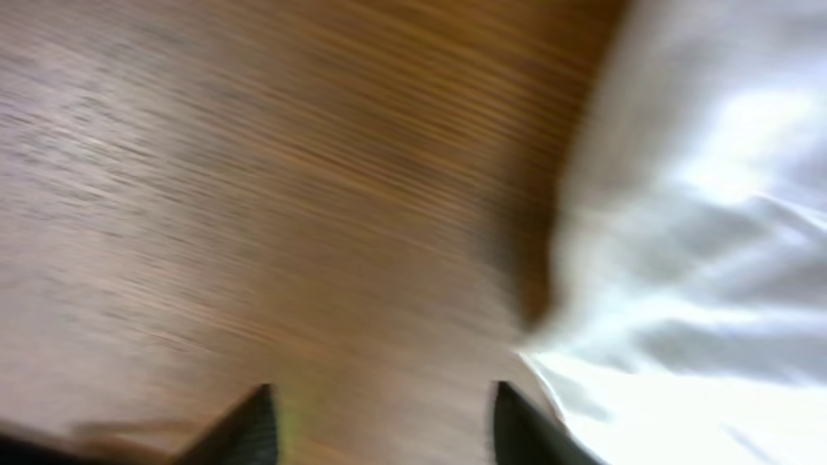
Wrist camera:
Does the ray from the fingers go within 0.043 meters of the white garment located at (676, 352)? True or false?

false

how far do the fingers have to go forward to get to the white garment
Answer in m. Reply in plain English.

Along the gripper's pointing direction, the white garment lies ahead of the fingertips by 0.032 meters.

